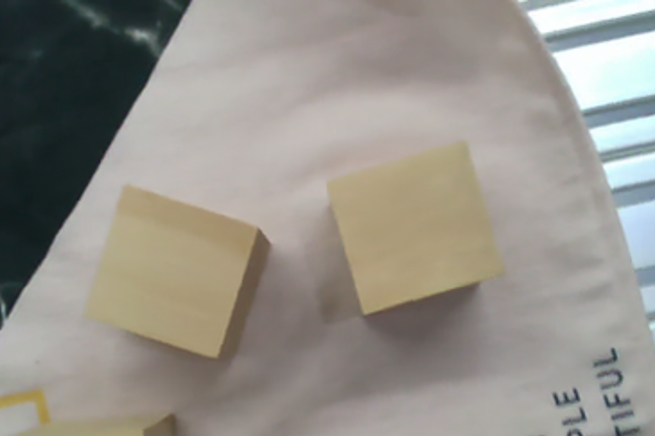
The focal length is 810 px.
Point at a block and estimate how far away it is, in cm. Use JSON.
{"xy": [411, 216], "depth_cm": 33.4}
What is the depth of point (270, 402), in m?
0.393
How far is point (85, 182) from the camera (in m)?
0.400
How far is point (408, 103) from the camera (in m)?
0.391
